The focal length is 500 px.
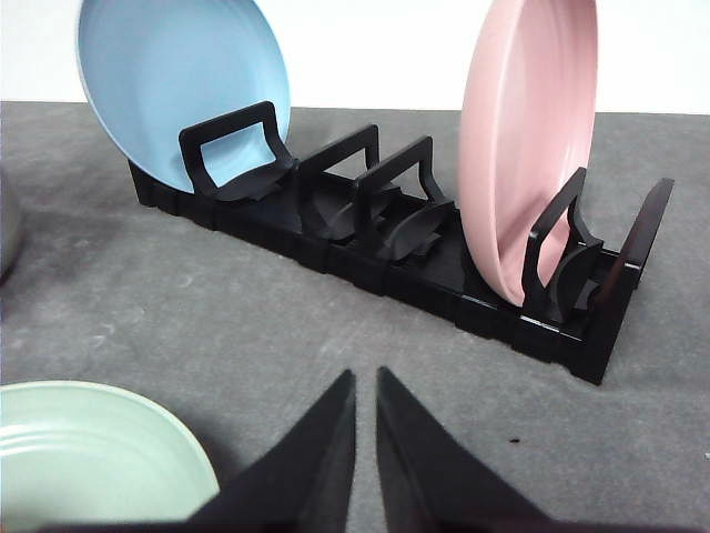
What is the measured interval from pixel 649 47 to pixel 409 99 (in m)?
0.29

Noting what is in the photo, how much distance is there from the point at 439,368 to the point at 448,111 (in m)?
0.48

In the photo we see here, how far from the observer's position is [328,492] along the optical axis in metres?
0.08

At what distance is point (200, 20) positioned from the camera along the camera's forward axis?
1.459 feet

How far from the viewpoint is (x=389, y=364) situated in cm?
29.0

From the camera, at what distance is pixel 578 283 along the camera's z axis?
1.047ft

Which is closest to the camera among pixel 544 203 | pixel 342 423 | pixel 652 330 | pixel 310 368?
pixel 342 423

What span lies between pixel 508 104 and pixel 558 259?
107 millimetres

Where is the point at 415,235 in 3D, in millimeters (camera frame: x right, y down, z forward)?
(37, -21, 368)

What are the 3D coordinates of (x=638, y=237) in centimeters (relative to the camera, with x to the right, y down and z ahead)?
(14.2, -1.5, 26.2)

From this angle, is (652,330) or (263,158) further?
(263,158)

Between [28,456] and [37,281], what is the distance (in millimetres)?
166

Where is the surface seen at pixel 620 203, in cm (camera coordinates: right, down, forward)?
(23.2, -5.6, 45.7)

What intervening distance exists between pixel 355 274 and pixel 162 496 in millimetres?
181

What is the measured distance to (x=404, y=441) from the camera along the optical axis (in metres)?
0.08

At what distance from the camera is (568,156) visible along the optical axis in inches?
14.54

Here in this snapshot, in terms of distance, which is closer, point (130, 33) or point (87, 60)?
point (87, 60)

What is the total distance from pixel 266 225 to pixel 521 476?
0.25 m

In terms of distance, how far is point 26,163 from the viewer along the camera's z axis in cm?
53.2

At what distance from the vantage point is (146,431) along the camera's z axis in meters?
0.23

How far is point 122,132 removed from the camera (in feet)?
1.26

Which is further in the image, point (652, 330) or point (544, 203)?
point (544, 203)

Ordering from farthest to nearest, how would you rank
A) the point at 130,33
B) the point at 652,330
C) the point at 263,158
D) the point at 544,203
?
the point at 263,158
the point at 130,33
the point at 544,203
the point at 652,330
